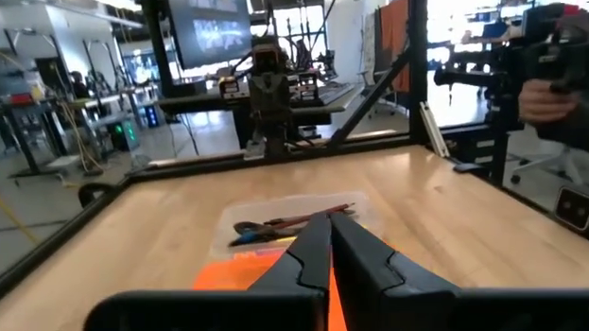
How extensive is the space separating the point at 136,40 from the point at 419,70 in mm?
4822

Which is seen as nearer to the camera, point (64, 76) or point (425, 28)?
point (425, 28)

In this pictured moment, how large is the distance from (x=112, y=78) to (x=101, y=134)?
3.433 feet

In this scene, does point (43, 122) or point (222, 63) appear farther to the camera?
point (43, 122)

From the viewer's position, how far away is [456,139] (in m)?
0.752

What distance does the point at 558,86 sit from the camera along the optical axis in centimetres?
42.4

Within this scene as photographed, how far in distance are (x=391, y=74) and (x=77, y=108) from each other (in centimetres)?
390.3

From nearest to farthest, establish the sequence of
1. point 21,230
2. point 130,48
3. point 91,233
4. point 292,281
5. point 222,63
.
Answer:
point 292,281
point 91,233
point 222,63
point 21,230
point 130,48

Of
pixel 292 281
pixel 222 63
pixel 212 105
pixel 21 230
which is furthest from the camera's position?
pixel 21 230

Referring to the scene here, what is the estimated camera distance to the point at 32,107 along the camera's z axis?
10.748 feet

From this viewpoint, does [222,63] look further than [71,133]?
No

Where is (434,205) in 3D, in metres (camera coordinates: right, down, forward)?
(0.220, 0.063, 0.475)

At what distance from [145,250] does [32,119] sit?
430.9cm

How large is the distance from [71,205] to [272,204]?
296.6 centimetres

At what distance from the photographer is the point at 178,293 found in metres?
0.036

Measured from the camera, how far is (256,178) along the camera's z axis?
2.237 ft

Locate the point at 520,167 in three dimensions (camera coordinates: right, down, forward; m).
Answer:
(1.757, 0.019, 2.334)

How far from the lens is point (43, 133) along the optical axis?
148.82 inches

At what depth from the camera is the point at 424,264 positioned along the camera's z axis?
355 mm

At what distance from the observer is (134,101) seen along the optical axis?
174.29 inches

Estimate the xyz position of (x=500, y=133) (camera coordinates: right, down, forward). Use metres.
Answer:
(0.523, -0.080, 0.764)

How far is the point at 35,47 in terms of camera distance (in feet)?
12.515

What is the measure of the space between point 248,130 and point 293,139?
366 mm
